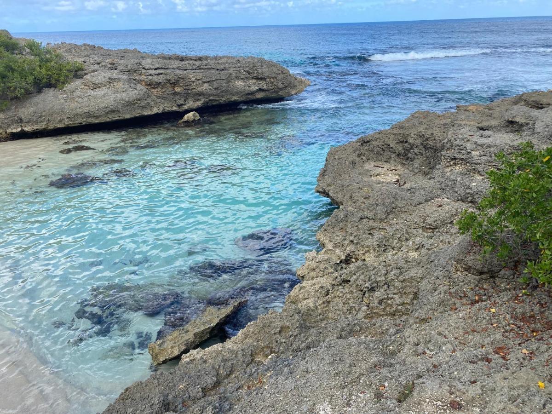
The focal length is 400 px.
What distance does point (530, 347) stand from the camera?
11.0ft

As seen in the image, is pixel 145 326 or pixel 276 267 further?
pixel 276 267

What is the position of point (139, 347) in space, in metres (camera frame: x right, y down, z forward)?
(-2.11, 2.16, 6.14)

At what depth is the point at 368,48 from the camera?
62906 millimetres

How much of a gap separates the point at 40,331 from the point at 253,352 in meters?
4.07

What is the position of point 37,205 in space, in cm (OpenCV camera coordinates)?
(-655, -4, 1091)

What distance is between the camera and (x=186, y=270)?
8.03 m

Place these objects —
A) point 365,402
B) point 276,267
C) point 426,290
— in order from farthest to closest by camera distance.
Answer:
point 276,267, point 426,290, point 365,402

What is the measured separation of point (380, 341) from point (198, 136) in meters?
14.6

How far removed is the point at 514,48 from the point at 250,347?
60.7 meters

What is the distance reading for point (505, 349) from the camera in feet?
11.3

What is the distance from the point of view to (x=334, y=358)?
384 centimetres

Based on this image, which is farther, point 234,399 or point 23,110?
point 23,110

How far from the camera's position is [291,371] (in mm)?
3885

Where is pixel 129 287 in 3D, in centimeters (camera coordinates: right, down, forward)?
(-278, 154, 758)

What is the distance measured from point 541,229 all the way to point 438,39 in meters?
83.2

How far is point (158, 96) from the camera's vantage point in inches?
766

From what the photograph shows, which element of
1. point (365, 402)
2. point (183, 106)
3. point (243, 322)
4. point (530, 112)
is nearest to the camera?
point (365, 402)

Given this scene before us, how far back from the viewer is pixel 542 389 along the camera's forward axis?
280 cm

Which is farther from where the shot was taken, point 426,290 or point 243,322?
point 243,322

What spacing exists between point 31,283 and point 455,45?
219ft

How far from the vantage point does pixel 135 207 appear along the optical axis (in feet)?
35.3

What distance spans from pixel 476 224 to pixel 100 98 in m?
17.2
